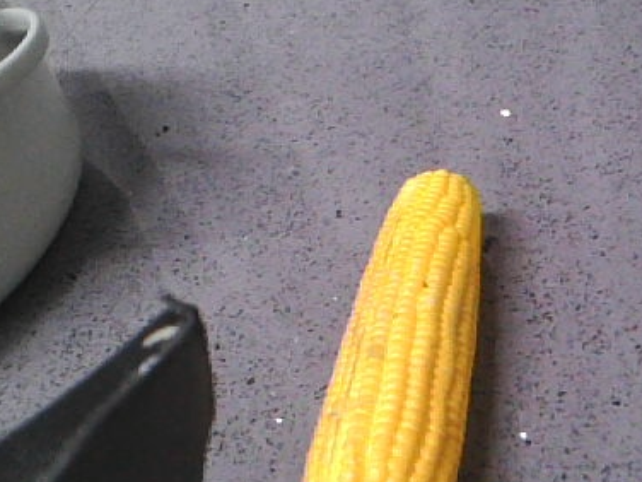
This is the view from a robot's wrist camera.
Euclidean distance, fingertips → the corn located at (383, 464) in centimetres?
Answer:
about 16.1 cm
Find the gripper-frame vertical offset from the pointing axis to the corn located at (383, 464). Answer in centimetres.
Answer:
down: 11.7 cm
